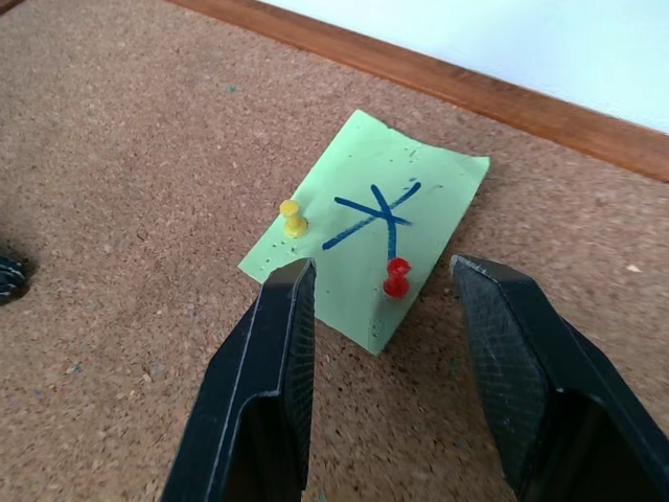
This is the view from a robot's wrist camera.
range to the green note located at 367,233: 13.0 cm
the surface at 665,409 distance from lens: 9.7 cm
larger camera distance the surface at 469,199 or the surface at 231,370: the surface at 469,199
